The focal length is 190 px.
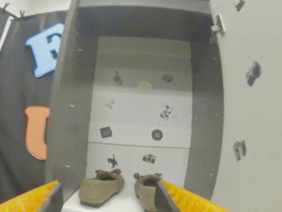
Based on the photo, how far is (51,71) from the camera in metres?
0.920

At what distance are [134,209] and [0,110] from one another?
90.5 cm

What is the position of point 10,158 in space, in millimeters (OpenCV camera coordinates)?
(-681, 320, 793)

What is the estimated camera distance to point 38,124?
2.730 ft

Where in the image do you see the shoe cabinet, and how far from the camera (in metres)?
(138, 16), 0.487 metres

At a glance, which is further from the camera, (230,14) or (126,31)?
(126,31)

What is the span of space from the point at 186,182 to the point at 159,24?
581mm

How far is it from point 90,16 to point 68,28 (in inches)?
4.89

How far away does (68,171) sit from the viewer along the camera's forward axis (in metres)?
0.436

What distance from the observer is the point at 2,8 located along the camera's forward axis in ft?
2.760

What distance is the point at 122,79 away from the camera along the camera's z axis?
667 millimetres

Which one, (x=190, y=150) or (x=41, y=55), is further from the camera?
(x=41, y=55)

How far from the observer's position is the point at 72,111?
0.455 m

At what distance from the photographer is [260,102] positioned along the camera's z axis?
24.4 cm

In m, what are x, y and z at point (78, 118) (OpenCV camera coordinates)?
(-0.174, 0.039, 0.506)

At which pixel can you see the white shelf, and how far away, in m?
(109, 210), 0.390 m

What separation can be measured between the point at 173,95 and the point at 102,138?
0.978ft

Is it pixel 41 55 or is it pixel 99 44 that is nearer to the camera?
pixel 99 44

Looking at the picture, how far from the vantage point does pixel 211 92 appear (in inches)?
18.56
